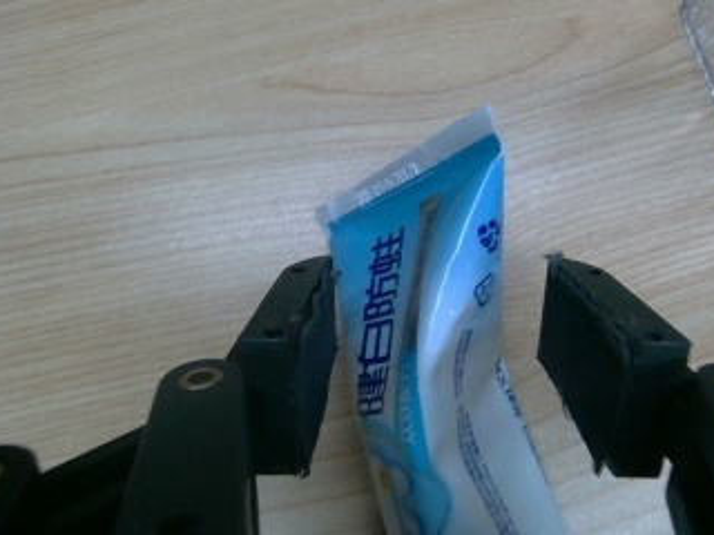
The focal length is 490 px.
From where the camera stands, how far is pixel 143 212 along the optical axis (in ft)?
0.458

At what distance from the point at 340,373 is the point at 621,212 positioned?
90mm

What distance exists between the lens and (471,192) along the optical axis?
92mm

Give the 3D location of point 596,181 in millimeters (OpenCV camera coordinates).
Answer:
(69, -25, 133)

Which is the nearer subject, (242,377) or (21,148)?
(242,377)

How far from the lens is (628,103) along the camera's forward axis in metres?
0.138

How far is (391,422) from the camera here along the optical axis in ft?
0.294

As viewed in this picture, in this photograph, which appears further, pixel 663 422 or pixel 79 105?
pixel 79 105

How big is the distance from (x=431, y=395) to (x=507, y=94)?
0.098 meters

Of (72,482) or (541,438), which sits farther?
(541,438)

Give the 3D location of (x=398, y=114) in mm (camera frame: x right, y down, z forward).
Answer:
(12, -45, 142)

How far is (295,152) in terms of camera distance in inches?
5.55

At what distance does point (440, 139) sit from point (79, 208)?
0.104m

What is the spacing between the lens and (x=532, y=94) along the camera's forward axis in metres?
0.141

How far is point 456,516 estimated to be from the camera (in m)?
0.082

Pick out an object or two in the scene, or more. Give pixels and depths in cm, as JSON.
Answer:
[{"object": "tube", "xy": [427, 368], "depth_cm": 8.7}]

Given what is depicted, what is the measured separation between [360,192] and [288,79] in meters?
0.050

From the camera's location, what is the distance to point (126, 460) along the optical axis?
6.8 cm
